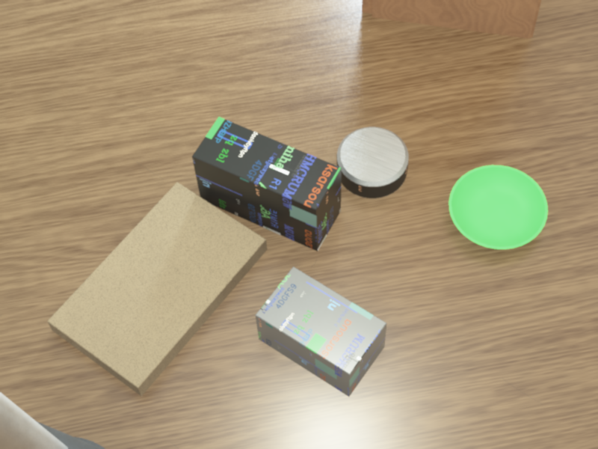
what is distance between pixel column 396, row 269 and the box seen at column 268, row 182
0.18 m

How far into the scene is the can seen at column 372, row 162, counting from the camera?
1.29 m

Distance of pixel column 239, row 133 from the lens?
1.24 m

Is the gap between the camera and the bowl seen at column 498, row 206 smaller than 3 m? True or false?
true

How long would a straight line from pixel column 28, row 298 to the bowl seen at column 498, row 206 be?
0.56 m

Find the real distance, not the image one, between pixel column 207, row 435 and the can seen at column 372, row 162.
0.37 m

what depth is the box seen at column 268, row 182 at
1.21 m

